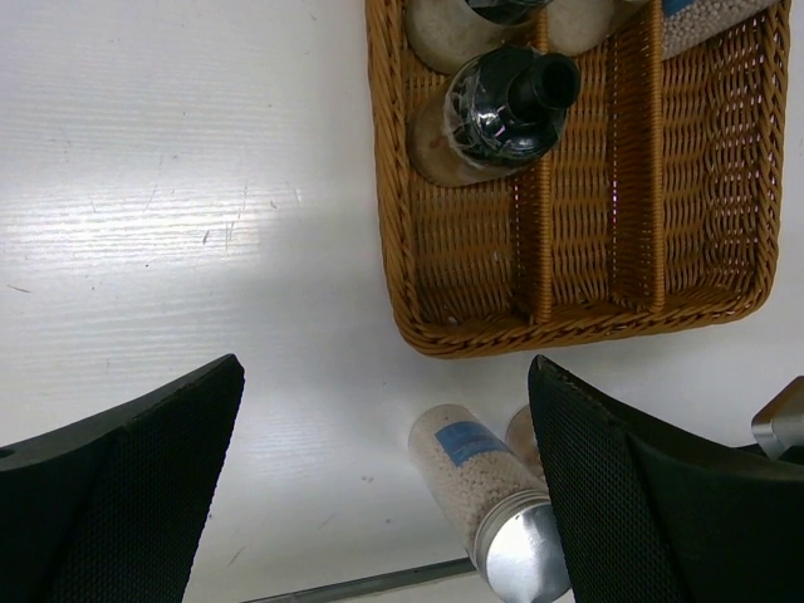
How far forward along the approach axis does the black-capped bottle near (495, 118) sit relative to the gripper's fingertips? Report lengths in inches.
5.5 inches
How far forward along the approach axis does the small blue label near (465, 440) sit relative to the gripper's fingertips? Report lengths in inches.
2.1 inches
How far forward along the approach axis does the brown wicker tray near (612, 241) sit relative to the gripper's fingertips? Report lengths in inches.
7.9 inches
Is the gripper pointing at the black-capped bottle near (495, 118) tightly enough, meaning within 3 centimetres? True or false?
False
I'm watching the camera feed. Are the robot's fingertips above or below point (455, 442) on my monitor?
Above
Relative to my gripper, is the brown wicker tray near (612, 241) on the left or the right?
Right
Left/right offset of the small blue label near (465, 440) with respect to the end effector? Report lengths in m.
Right by 0.047 metres
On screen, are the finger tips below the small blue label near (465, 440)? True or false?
False
